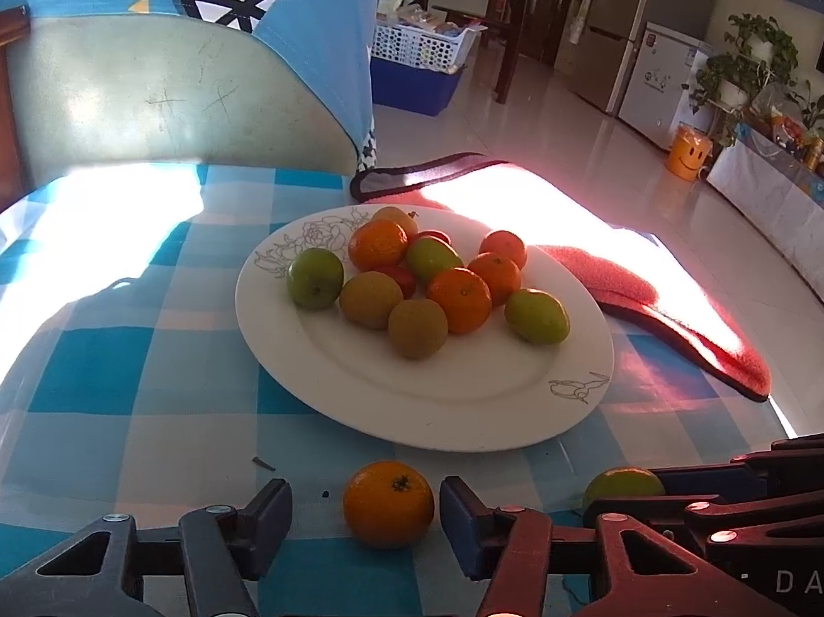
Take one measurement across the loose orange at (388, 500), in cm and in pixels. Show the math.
True size ~ 3.0 cm
Endpoints: (388, 460), (388, 548)
Apparent size = 548 - 460 = 88 px
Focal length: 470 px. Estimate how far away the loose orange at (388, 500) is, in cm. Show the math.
Depth = focal length * true size / apparent size = 470 * 3.0 / 88 = 16.0 cm
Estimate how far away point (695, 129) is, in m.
1.788
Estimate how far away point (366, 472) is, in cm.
15.6
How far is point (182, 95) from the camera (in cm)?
30.7
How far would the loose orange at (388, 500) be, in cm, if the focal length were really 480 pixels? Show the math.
Depth = focal length * true size / apparent size = 480 * 3.0 / 88 = 16.4 cm
